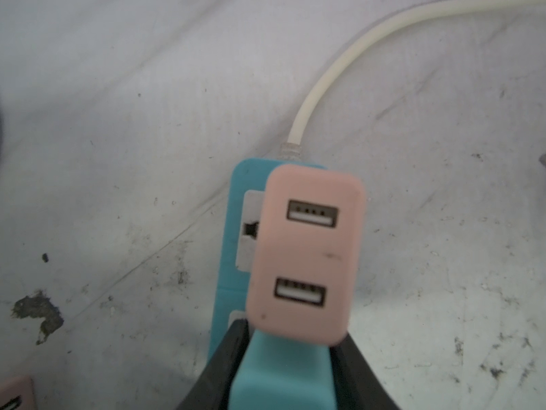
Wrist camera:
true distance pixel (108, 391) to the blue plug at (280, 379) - 13.6cm.
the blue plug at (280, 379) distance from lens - 6.0cm.
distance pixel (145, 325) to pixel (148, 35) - 16.6cm.
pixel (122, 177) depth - 14.5cm.
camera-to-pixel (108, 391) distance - 13.9cm.
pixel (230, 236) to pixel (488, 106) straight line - 15.8cm.
